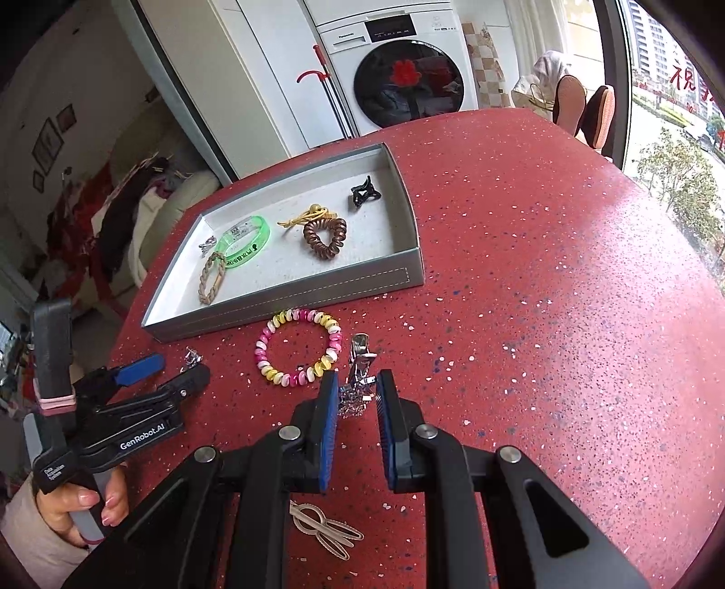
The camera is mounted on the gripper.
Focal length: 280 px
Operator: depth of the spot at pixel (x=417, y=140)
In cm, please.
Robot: 35.5 centimetres
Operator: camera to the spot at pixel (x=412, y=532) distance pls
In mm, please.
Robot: 108 millimetres
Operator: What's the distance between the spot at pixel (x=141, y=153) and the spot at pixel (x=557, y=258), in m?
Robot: 1.854 metres
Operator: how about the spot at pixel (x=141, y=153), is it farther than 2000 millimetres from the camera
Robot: no
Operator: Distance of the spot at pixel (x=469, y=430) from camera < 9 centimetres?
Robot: no
